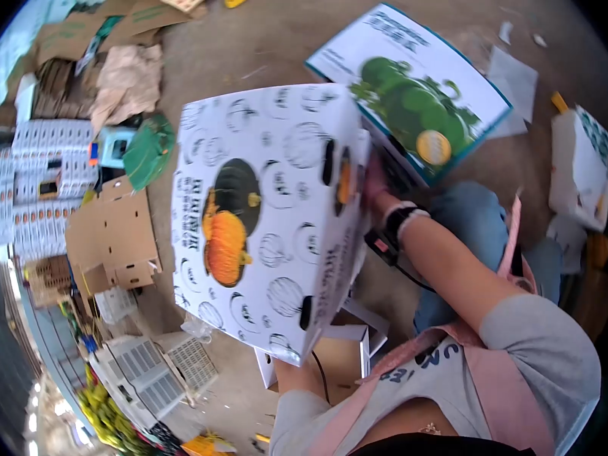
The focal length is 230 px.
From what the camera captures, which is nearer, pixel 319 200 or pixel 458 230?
pixel 319 200

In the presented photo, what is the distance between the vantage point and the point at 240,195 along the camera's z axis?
272mm

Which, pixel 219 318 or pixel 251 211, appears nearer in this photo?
pixel 251 211

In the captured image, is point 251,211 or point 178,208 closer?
point 251,211

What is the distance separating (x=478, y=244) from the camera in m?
0.264

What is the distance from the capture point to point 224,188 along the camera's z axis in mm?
282

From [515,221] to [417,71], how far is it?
0.311m

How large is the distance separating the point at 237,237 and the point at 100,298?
1797 millimetres

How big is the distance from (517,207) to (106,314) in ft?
7.403

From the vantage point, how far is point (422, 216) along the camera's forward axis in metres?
0.334

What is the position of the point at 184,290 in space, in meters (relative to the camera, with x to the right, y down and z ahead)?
(-0.199, 0.104, 0.344)

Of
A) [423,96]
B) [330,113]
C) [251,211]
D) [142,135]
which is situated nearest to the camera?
[330,113]

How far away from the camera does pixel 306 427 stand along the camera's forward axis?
20.4cm

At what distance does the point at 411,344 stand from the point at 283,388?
0.262 metres

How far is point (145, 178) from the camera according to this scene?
3.252 ft

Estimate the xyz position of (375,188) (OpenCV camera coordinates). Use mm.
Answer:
(137, -75, 427)

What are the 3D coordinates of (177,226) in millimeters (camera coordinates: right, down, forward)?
(-200, -3, 331)

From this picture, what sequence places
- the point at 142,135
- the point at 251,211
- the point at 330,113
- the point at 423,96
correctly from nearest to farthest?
the point at 330,113, the point at 251,211, the point at 423,96, the point at 142,135

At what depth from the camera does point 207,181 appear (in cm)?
29.4

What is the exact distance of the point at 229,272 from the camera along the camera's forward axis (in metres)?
0.294

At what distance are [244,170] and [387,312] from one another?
28.14 inches

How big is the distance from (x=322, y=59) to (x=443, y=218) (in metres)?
0.370

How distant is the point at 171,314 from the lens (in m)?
1.295
